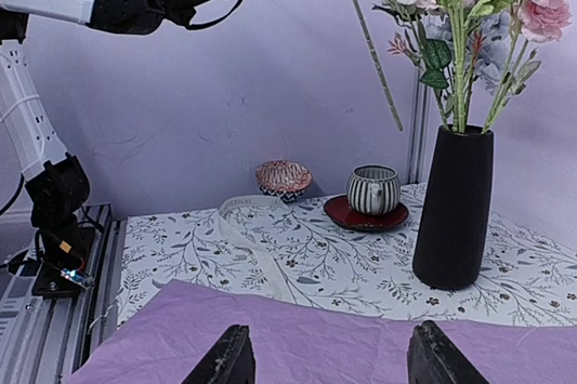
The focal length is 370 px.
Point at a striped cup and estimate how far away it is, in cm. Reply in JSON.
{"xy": [374, 185], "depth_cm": 63.7}
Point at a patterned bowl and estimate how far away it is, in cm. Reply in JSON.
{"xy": [285, 180], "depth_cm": 74.9}
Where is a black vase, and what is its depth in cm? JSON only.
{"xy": [448, 253], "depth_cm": 44.3}
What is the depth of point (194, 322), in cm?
36.9
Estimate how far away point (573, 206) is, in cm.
54.6
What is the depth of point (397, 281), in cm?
48.0
